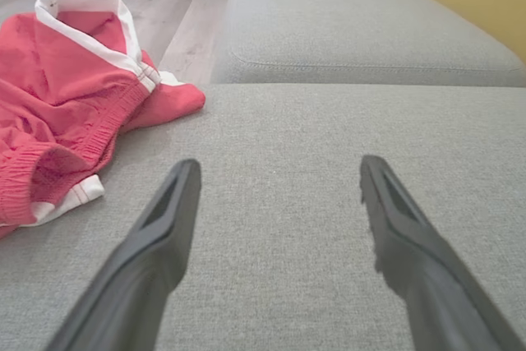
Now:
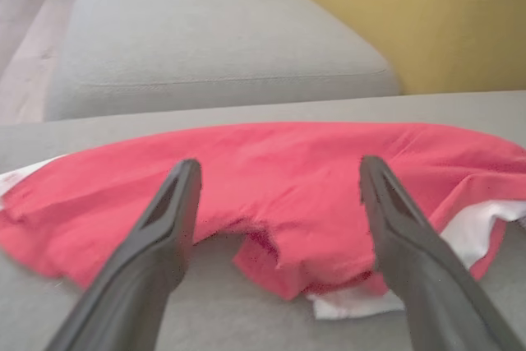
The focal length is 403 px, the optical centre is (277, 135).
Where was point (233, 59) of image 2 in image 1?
[374, 49]
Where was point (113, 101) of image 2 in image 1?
[271, 77]
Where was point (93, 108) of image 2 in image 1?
[255, 82]
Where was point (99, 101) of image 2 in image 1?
[260, 76]
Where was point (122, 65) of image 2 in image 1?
[280, 49]
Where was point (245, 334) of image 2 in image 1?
hidden
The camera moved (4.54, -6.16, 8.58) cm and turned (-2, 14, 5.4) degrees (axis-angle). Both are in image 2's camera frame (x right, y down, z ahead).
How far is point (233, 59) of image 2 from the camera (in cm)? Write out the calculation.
Same point in image 1: (374, 49)
Lens distortion: small
Corrected for the turn = (374, 49) rotated by (2, -14, -5.4) degrees = (265, 33)
Parallax in x = 265 − 233 = 32 px
Pixels from centre = 265 − 277 = -12 px
Depth = (focal length × move right − pixels from centre × move ahead) ÷ parallax = (403 × 4.54 − (-12) × 8.58) ÷ 32 = (1829.62 − (-102.96)) ÷ 32 = 1932.58 ÷ 32 = 60.4 cm
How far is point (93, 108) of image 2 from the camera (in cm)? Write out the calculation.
Same point in image 1: (255, 82)
Lens distortion: small
Corrected for the turn = (255, 82) rotated by (2, -14, -5.4) degrees = (147, 72)
Parallax in x = 147 − 93 = 54 px
Pixels from centre = 147 − 277 = -130 px
Depth = (focal length × move right − pixels from centre × move ahead) ÷ parallax = (403 × 4.54 − (-130) × 8.58) ÷ 54 = (1829.62 − (-1115.4)) ÷ 54 = 2945.02 ÷ 54 = 54.5 cm
